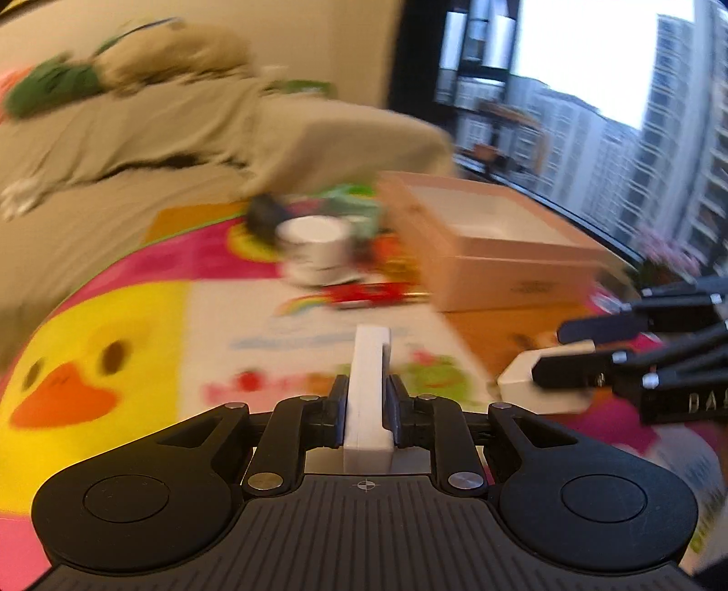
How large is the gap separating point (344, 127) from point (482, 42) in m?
2.79

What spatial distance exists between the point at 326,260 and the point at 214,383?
0.13m

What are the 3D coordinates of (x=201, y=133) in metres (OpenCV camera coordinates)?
(-0.481, -0.493, 0.838)

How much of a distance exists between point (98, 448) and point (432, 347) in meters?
0.23

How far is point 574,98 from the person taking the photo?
1.86m

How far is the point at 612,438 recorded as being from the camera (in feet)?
0.59

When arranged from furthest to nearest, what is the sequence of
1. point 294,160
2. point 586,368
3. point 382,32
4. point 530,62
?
1. point 530,62
2. point 382,32
3. point 294,160
4. point 586,368

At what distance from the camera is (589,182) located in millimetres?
1988

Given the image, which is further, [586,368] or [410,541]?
[586,368]

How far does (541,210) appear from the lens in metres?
0.39

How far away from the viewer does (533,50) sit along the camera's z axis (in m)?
1.95

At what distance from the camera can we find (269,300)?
10.35 inches

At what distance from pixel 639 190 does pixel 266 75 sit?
2.32 m

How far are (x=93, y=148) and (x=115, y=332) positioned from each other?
933 millimetres

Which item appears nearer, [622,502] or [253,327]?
[622,502]

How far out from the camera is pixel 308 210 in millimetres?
356

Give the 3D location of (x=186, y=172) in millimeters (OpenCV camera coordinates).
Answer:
(-475, -340, 777)

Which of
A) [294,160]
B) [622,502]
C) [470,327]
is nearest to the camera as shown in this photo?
[622,502]

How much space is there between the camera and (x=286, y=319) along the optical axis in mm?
248

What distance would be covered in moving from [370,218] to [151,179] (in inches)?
27.62

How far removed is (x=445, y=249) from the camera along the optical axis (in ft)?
0.88

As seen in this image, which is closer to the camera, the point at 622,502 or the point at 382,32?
the point at 622,502

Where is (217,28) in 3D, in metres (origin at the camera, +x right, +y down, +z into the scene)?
(-0.444, -0.828, 0.713)
